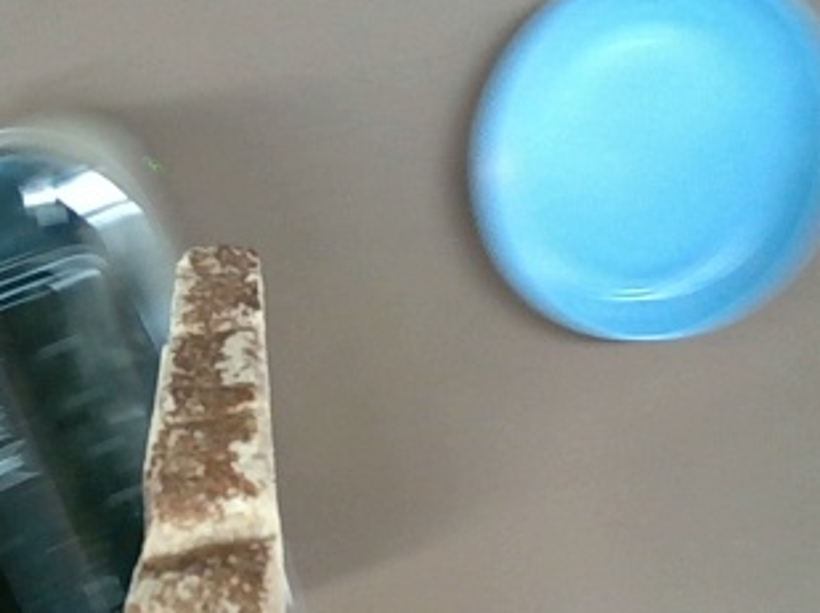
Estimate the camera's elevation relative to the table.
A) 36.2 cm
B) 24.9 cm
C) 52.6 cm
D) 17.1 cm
C

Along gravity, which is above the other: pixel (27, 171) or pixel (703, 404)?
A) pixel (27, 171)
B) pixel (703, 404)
A

